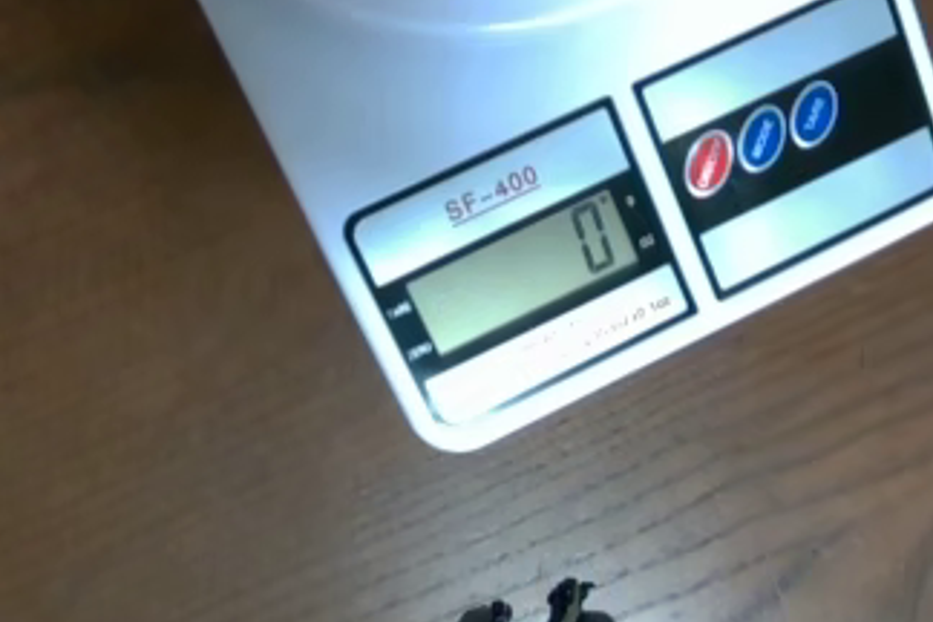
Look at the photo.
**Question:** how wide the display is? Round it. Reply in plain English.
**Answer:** Width-wise, the display comes in at 2 cm.

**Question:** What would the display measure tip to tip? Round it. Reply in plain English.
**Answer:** The real-world length of the display comes to approximately 5 cm.

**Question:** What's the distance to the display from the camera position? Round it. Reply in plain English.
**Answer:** The camera's distance to the display comes out to 22 cm.

